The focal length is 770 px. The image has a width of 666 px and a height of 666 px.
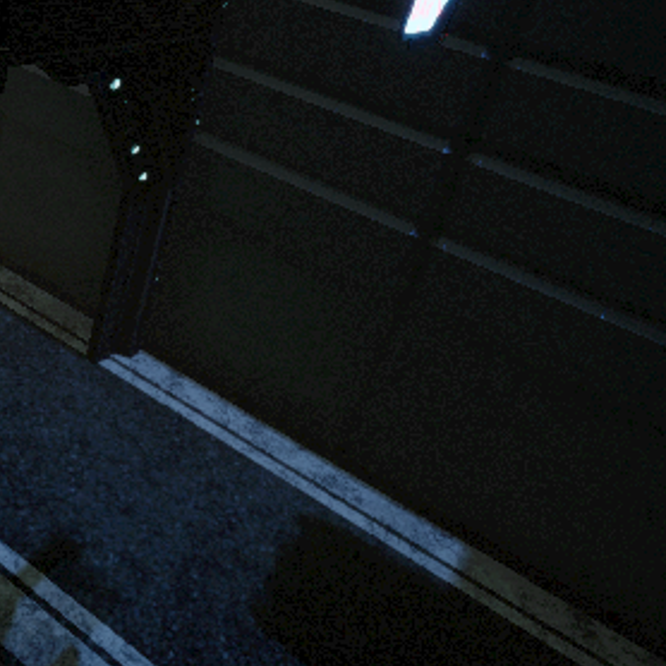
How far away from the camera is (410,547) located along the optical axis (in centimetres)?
896

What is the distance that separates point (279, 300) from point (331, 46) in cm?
305

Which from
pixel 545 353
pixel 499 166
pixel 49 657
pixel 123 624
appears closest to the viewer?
pixel 49 657

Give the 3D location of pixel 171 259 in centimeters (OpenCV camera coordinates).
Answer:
(-208, -94, 960)

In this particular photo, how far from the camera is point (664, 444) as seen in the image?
8.30 m

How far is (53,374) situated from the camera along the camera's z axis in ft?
29.7

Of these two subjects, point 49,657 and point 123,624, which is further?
point 123,624

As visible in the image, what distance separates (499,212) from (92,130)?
4.90m

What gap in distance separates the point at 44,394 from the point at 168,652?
3.35 m

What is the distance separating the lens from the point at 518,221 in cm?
770

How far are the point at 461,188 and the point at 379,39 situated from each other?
165 cm

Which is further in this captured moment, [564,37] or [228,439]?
[228,439]

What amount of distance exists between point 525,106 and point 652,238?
1550 millimetres

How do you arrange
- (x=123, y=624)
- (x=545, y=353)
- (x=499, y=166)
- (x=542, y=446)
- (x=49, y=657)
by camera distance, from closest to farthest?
1. (x=49, y=657)
2. (x=123, y=624)
3. (x=499, y=166)
4. (x=545, y=353)
5. (x=542, y=446)

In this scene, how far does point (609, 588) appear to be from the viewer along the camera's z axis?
358 inches

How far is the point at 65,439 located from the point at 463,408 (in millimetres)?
4300

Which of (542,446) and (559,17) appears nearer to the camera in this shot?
(559,17)

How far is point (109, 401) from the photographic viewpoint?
9043 mm

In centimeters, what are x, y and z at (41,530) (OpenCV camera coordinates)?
(-278, 187, 723)

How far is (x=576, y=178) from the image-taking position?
7.46 m

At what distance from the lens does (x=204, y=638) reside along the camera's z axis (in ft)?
23.1

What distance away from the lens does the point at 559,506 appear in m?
8.95

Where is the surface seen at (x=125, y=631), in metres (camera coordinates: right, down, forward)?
(-1.82, 2.51, 6.79)
